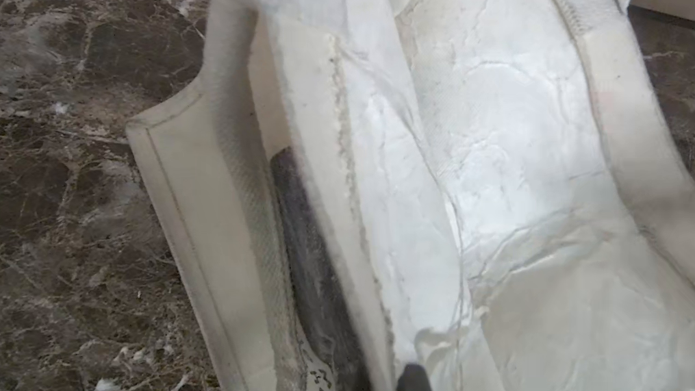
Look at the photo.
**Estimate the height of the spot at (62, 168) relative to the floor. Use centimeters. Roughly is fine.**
0 centimetres

